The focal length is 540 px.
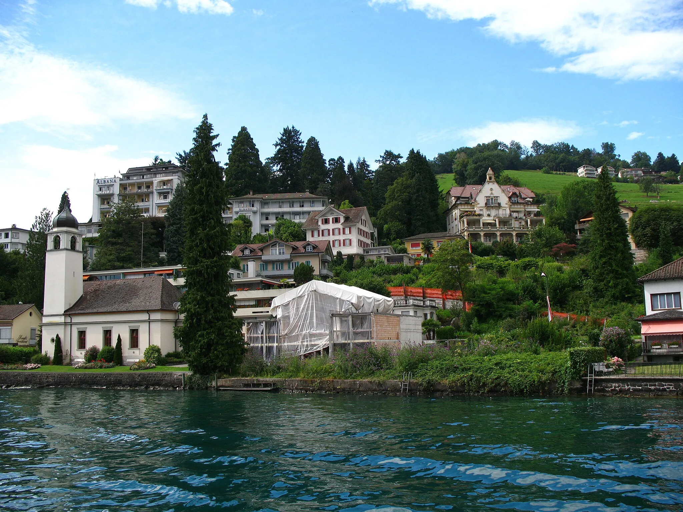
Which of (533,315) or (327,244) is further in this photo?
(327,244)

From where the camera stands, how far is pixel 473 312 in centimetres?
4788

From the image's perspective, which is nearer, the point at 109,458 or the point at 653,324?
the point at 109,458

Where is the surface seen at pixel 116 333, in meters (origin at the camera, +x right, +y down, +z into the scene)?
(-17.56, 6.02, 41.81)

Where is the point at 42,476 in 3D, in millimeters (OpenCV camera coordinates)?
(-6698, 4940, 12031)

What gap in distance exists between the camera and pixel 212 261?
31.5 m

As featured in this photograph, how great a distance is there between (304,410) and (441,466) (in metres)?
9.87

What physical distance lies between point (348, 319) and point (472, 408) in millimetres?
12240

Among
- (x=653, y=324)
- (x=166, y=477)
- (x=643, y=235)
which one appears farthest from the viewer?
(x=643, y=235)

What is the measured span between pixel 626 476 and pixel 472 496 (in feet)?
11.3

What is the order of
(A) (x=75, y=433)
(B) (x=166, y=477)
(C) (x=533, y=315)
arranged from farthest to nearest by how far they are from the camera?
(C) (x=533, y=315)
(A) (x=75, y=433)
(B) (x=166, y=477)

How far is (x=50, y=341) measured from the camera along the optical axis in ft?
140

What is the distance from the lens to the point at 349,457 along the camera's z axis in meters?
12.9

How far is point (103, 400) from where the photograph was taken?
87.1ft

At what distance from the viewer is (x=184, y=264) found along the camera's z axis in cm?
3209

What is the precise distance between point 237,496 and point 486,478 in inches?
195

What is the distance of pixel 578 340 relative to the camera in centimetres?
3111

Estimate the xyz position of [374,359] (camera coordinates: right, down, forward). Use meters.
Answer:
(1.73, 5.38, 27.95)

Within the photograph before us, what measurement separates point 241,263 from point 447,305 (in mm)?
32561

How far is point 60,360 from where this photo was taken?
41.6m

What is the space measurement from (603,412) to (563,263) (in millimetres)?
53472

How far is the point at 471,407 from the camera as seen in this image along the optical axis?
2023 cm

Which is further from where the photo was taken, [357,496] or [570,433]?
[570,433]
